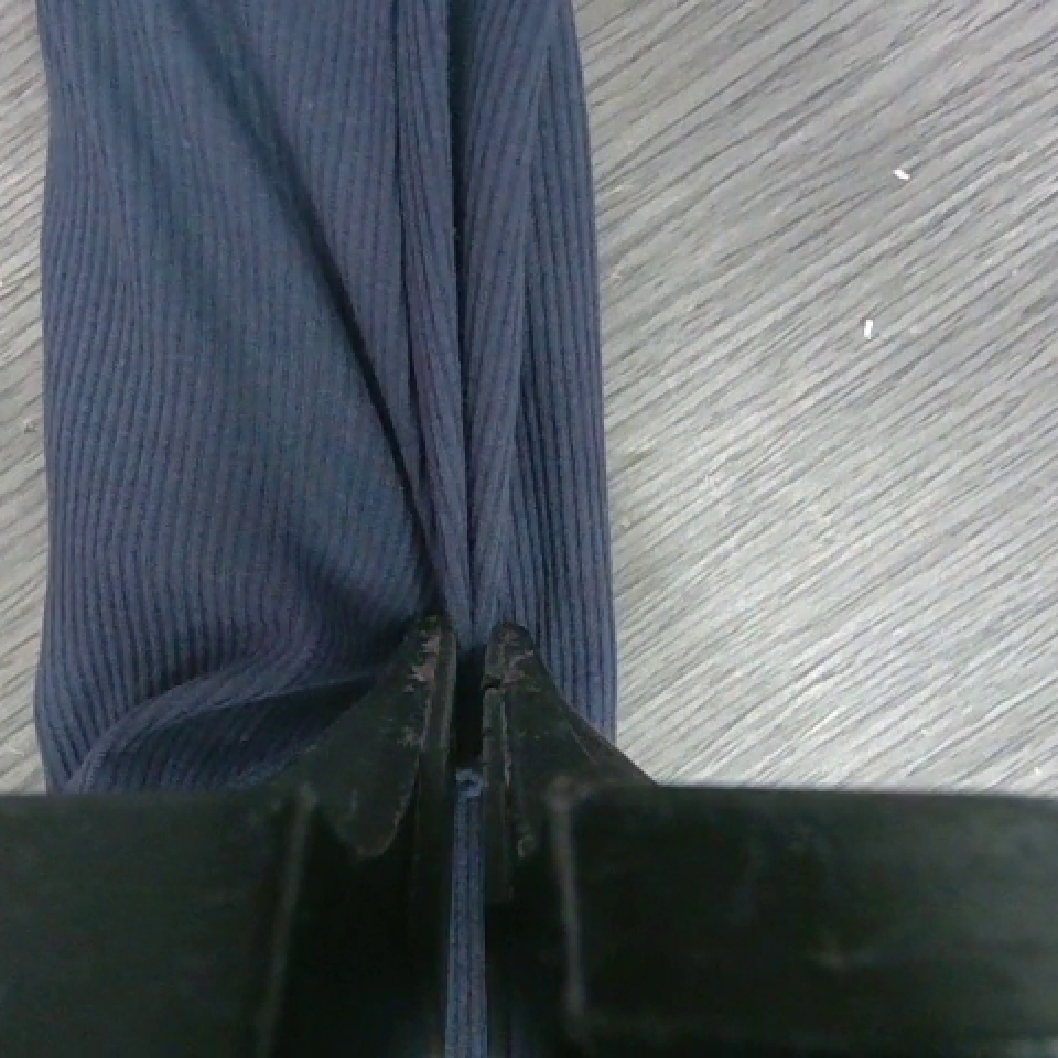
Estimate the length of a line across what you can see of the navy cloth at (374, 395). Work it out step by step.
True size ~ 8.2 cm
Endpoints: (45, 395), (600, 395)
Size in the image = 600 - 45 = 555 px
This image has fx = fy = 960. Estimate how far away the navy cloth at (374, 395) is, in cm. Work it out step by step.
Distance from the camera = focal length * true size / size in the image = 960 * 8.2 / 555 = 14.2 cm
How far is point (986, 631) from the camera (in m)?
0.158
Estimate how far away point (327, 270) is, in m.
0.142
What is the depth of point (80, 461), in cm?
14.0
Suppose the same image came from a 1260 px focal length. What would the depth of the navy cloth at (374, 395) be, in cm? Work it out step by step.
Distance from the camera = focal length * true size / size in the image = 1260 * 8.2 / 555 = 18.6 cm
